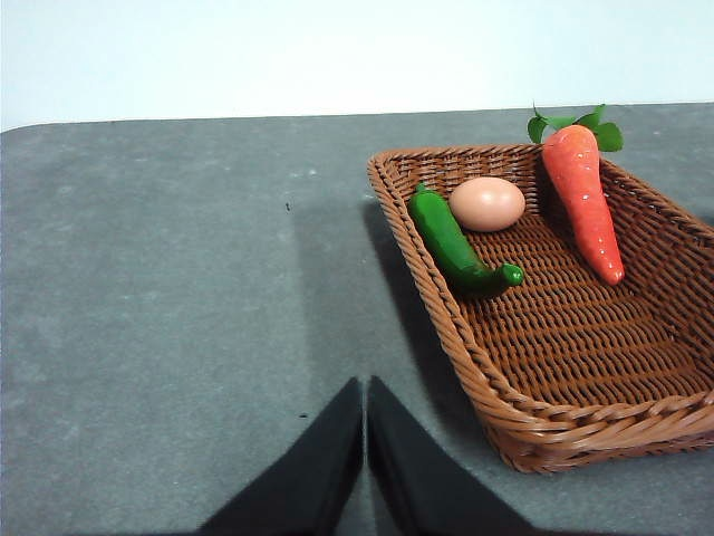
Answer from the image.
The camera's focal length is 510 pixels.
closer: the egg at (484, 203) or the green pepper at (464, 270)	The green pepper.
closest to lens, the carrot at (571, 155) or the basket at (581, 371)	The basket.
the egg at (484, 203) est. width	59 mm.
